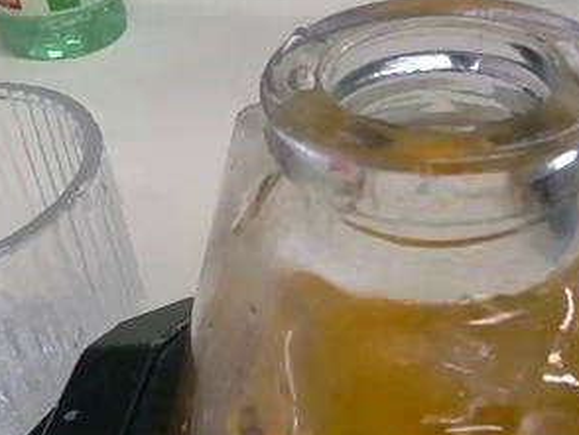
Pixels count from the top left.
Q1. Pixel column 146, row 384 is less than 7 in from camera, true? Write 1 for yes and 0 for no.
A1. 1

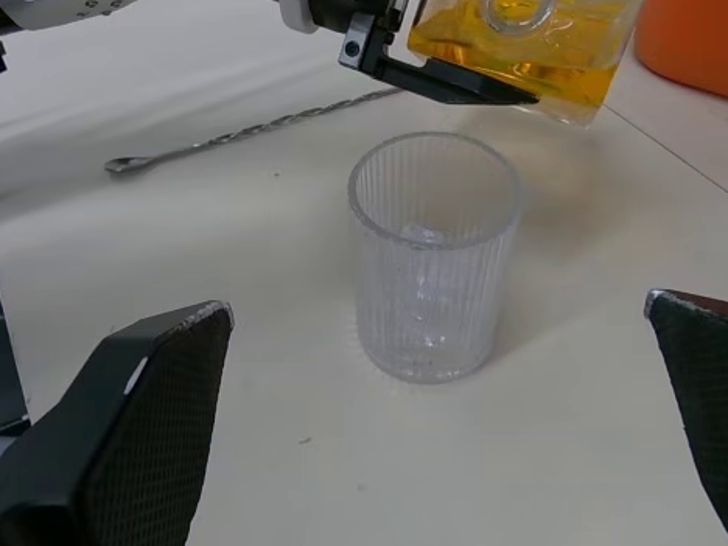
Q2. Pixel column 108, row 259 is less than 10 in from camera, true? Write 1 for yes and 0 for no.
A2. 0

